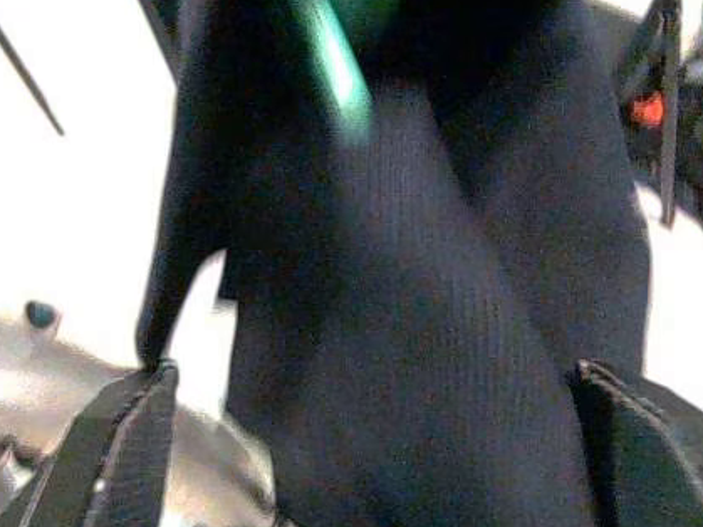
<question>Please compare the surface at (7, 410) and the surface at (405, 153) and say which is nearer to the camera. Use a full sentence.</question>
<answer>Looking at the surface at (7, 410) and the surface at (405, 153), what sits nearer the lens is the surface at (405, 153).</answer>
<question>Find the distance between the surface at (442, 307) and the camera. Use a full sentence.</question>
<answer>From the lens, the surface at (442, 307) is about 3.7 in away.</answer>
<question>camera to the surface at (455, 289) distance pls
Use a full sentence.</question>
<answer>The distance from the camera to the surface at (455, 289) comes out to 3.7 in.</answer>
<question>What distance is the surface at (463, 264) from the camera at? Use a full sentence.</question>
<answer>The camera is separated from the surface at (463, 264) by 3.8 in.</answer>
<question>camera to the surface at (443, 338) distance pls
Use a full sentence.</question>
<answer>The range from the camera to the surface at (443, 338) is 3.8 in.</answer>
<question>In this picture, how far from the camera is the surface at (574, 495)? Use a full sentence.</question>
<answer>The z-distance from the camera to the surface at (574, 495) is 3.7 in.</answer>
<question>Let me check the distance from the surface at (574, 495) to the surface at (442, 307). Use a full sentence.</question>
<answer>A string stretched from the surface at (574, 495) to the surface at (442, 307) would measure 1.3 in.</answer>
